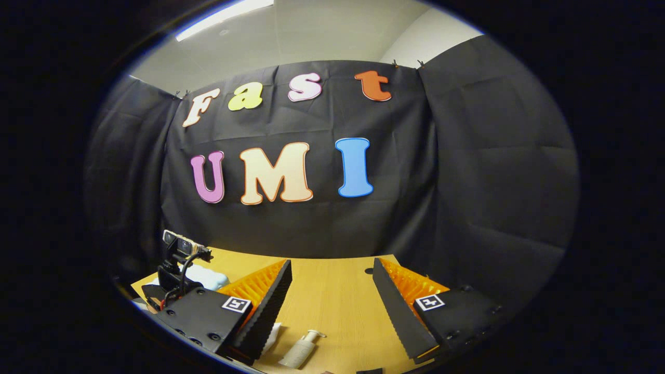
Need the farther of the surface at [320, 299] and the surface at [271, 176] from the camera. Answer: The surface at [271, 176]
Give the depth of the surface at [438, 237] relative to the camera. Use meters. Answer: Approx. 0.771 m
What distance separates the surface at [337, 216] from the camera in meters? Answer: Approx. 0.801 m
From this vantage point, how far off is the surface at [239, 105] in meters? Answer: Approx. 0.774 m
Tell me the distance between the surface at [239, 105] and the surface at [320, 299]. Use meters. Answer: Approx. 1.181 m
Work out how far the surface at [363, 135] is from the surface at [216, 153]. Use meters. Answer: Approx. 0.793 m
